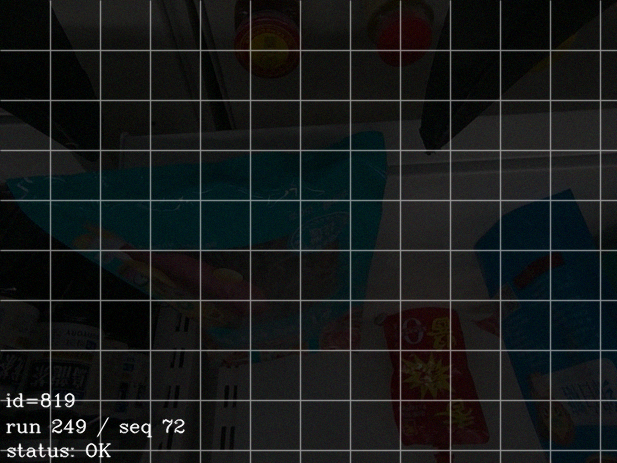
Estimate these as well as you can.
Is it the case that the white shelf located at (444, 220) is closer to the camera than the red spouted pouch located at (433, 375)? Yes.
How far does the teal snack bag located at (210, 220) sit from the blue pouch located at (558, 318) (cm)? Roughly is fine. 22 cm.
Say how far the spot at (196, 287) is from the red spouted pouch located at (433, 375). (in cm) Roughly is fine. 31 cm.
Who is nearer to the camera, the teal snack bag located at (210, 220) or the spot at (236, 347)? The teal snack bag located at (210, 220).
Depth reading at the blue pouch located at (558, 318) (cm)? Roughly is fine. 24 cm.
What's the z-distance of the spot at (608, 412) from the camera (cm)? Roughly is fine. 21 cm.
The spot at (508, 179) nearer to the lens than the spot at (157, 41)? Yes.
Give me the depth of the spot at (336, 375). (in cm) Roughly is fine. 50 cm.
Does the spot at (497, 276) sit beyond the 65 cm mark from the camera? No.
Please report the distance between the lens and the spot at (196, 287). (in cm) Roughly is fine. 28 cm.
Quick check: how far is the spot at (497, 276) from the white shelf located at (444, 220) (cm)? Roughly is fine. 6 cm.
